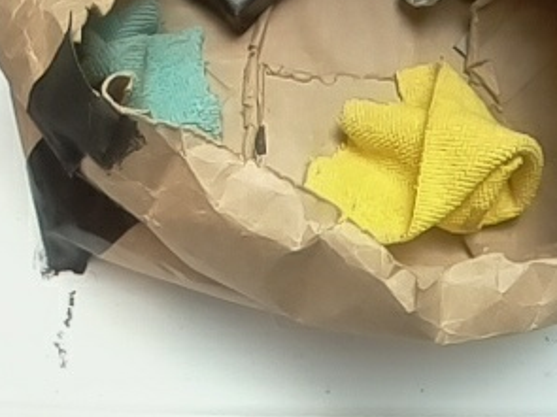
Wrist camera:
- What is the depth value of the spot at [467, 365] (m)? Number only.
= 0.288
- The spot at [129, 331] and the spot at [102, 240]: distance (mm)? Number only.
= 63
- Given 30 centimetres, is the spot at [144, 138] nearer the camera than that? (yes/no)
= Yes.
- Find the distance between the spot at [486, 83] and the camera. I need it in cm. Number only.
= 30.8
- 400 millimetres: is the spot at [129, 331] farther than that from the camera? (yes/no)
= No.
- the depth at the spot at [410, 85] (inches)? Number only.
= 12.0
